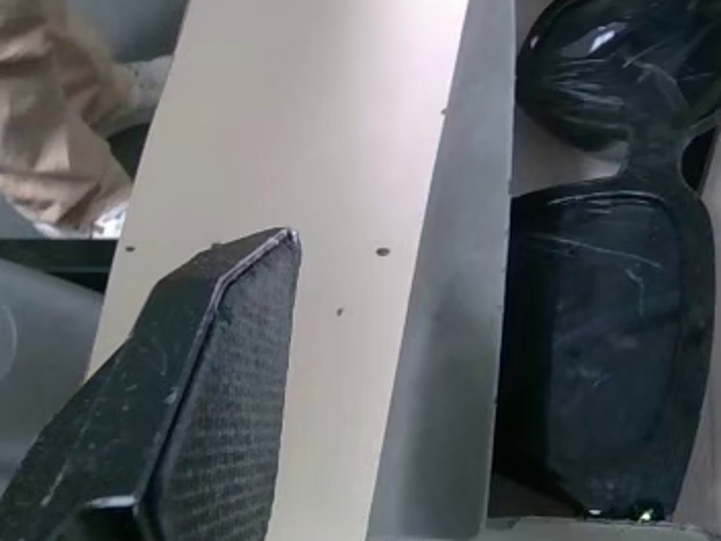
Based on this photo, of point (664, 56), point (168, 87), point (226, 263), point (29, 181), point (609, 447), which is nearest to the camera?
point (226, 263)

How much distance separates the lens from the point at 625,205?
0.150 meters

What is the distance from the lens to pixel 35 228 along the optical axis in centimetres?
114.6

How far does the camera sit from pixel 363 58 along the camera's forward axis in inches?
8.21

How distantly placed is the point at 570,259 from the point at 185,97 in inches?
4.37

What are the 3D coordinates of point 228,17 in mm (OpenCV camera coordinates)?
(-36, -69, 223)

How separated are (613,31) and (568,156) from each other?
0.031m

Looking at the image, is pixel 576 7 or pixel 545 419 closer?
pixel 545 419

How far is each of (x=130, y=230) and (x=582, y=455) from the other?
0.112m

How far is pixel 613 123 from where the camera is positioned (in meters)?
0.165

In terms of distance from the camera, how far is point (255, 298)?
0.086m

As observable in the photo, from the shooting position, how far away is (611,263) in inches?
5.70

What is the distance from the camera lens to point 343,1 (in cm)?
22.0

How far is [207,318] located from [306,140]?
127 millimetres

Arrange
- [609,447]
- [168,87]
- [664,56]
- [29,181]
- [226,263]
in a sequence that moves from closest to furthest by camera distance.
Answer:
[226,263] → [609,447] → [664,56] → [168,87] → [29,181]

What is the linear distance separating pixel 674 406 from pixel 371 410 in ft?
0.181

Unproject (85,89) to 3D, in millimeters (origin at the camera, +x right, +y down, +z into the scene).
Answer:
(-361, -240, 1098)

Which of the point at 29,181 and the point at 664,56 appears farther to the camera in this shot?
the point at 29,181

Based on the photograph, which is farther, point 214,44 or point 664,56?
point 214,44

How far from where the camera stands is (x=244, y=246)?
0.305 ft

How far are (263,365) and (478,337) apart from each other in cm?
5.1

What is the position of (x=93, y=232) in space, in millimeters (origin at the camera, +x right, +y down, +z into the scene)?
(-343, -50, 1094)

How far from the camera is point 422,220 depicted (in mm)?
179
